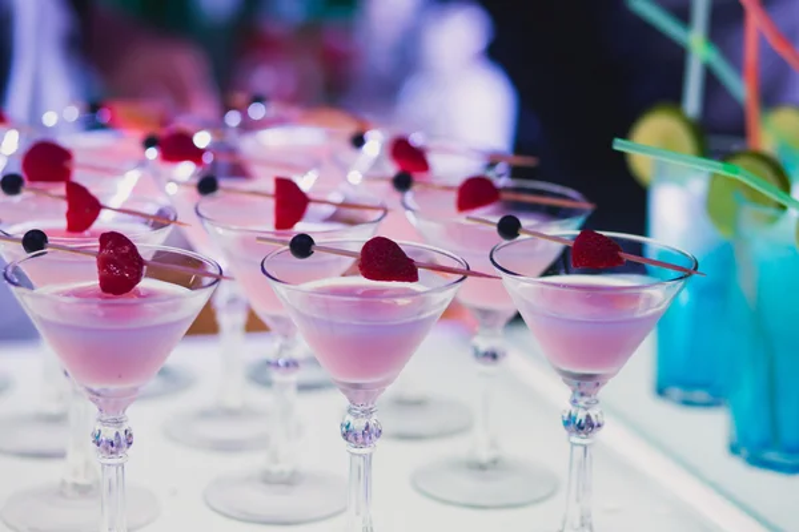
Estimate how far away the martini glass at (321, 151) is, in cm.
136.7
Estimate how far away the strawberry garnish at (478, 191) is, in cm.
113.1
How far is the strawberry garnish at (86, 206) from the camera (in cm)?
107.9
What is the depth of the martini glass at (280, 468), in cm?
112.0
